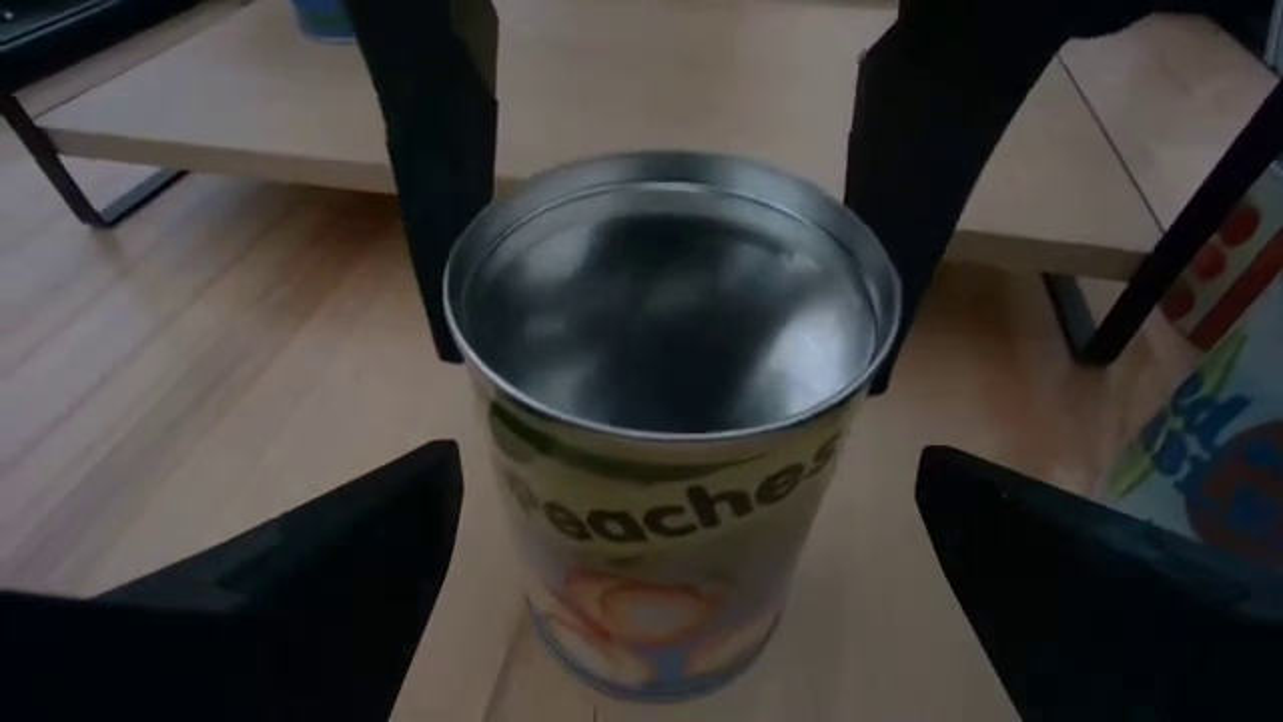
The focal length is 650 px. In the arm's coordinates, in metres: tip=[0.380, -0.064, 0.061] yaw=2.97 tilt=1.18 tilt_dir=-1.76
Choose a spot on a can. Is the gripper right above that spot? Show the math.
Can: at (674, 287)
Spot straight below the gripper: (705, 480)
Offset right in the picture ≈ -0.006 m
Offset up in the picture ≈ 0.018 m
Picture right, in the arm's axes = (cos(yaw), sin(yaw)) = (cos(2.97), sin(2.97)) = (-0.985, 0.171)
Picture up, in the arm's axes = (-sin(yaw), cos(yaw)) = (-0.171, -0.985)
Move = offset right · picture right + offset up · picture up = -0.006 · (-0.985, 0.171) + 0.018 · (-0.171, -0.985) = (0.003, -0.019) m
Goal = tip + move = (0.380, -0.064) + (0.003, -0.019) = (0.383, -0.083) m
Length of the move = √(0.003² + (-0.019)²) = 0.019 m
Lined up (within 0.02 m)? 0.019 < 0.02, so yes
